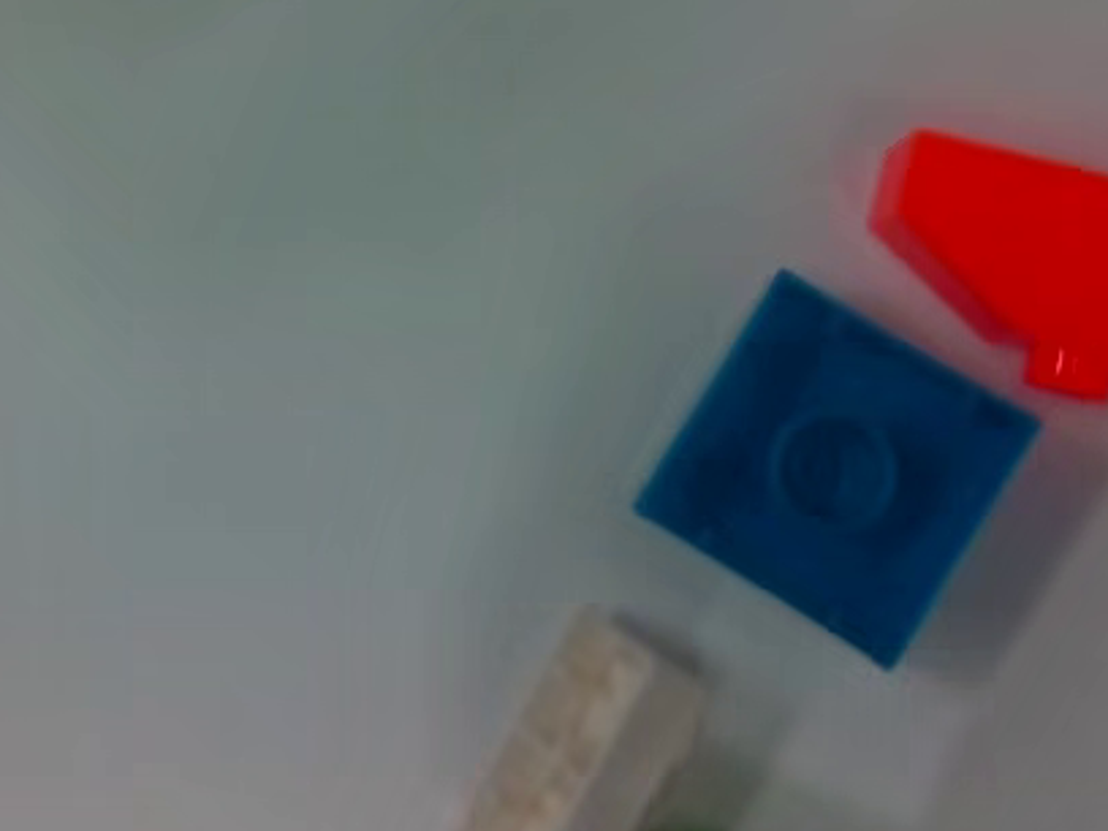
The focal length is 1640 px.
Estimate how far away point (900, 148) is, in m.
0.189
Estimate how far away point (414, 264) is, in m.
0.200
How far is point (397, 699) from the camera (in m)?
0.195
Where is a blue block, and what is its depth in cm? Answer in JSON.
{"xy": [840, 463], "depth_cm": 18.4}
